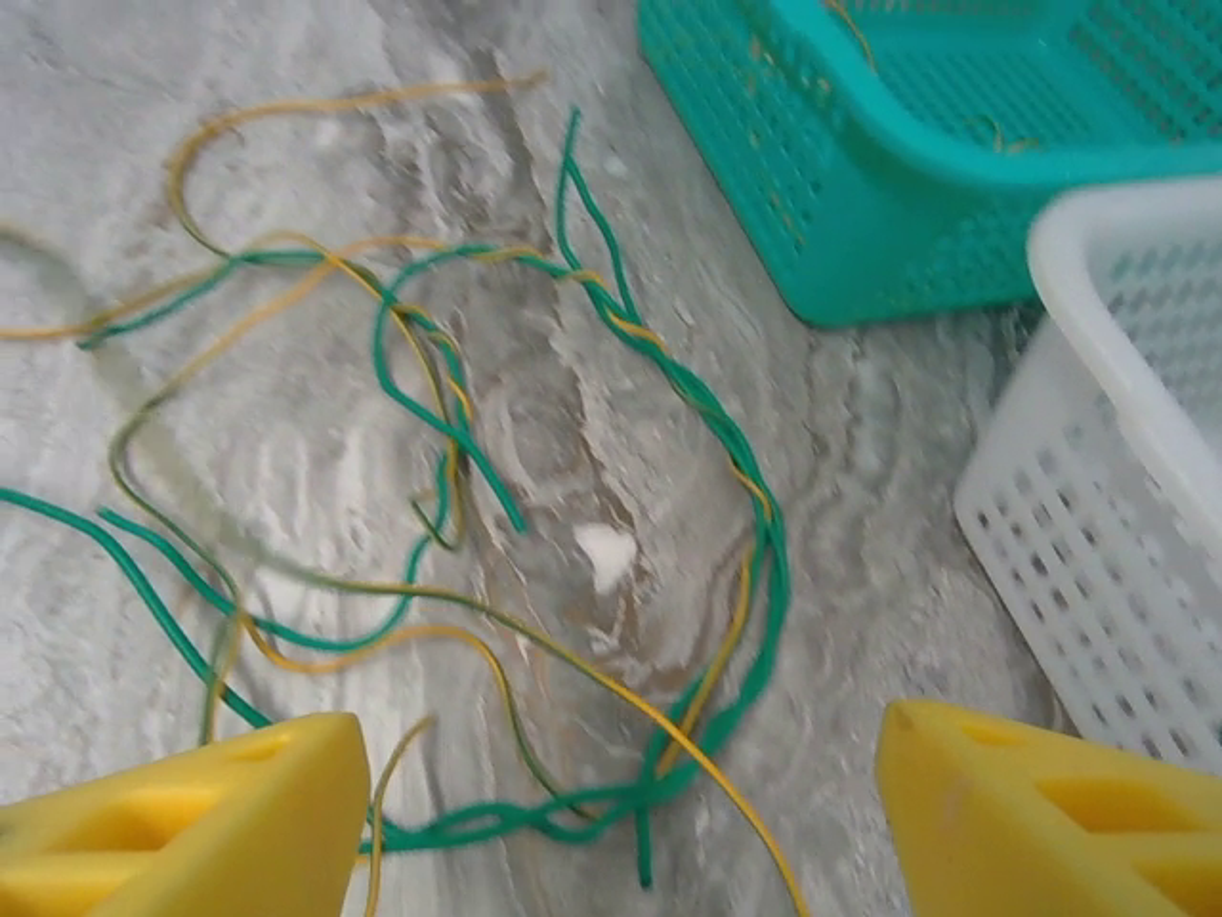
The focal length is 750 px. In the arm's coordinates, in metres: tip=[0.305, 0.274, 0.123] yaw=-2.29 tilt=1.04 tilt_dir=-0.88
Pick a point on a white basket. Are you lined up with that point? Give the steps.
White basket: at (1089, 501)
Where the gripper would land if lowered vertically: (510, 841)
Offset right in the picture ~ 0.130 m
Offset up in the picture ~ 0.069 m
Picture right, in the arm's axes = (cos(yaw), sin(yaw)) = (cos(-2.29), sin(-2.29)) = (-0.659, -0.752)
Picture up, in the arm's axes = (-sin(yaw), cos(yaw)) = (0.752, -0.659)
Move = offset right * picture right + offset up * picture up = 0.130 * (-0.659, -0.752) + 0.069 * (0.752, -0.659) = (-0.034, -0.143) m
Goal = tip + move = (0.305, 0.274) + (-0.034, -0.143) = (0.271, 0.131) m
Length of the move = sqrt((-0.034)**2 + (-0.143)**2) = 0.147 m
Lined up (within 0.02 m)? 0.147 >= 0.02, so no
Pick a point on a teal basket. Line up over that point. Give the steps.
Teal basket: at (888, 182)
Where the gripper would land if lowered vertically: (510, 841)
Offset right in the picture ~ 0.086 m
Offset up in the picture ~ 0.161 m
Picture right, in the arm's axes = (cos(yaw), sin(yaw)) = (cos(-2.29), sin(-2.29)) = (-0.659, -0.752)
Picture up, in the arm's axes = (-sin(yaw), cos(yaw)) = (0.752, -0.659)
Move = offset right * picture right + offset up * picture up = 0.086 * (-0.659, -0.752) + 0.161 * (0.752, -0.659) = (0.064, -0.171) m
Goal = tip + move = (0.305, 0.274) + (0.064, -0.171) = (0.369, 0.103) m
Length of the move = sqrt(0.064**2 + (-0.171)**2) = 0.183 m
Lined up to begin with (within 0.02 m)? 0.183 >= 0.02, so no
